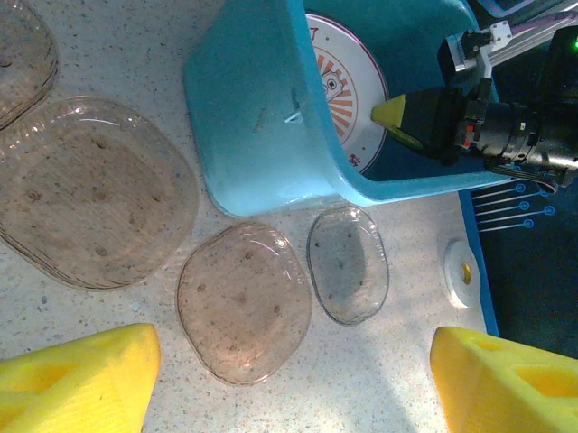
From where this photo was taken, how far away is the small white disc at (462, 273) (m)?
Around 0.653 m
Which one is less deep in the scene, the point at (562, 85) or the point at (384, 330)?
The point at (562, 85)
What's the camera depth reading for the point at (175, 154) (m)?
Around 0.322 m
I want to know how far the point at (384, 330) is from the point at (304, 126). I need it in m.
Around 0.361 m
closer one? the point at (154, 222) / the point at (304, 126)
The point at (304, 126)
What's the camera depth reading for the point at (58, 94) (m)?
Around 0.282 m
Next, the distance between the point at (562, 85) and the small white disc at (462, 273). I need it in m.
Around 0.418 m
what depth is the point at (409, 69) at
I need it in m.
Around 0.462 m
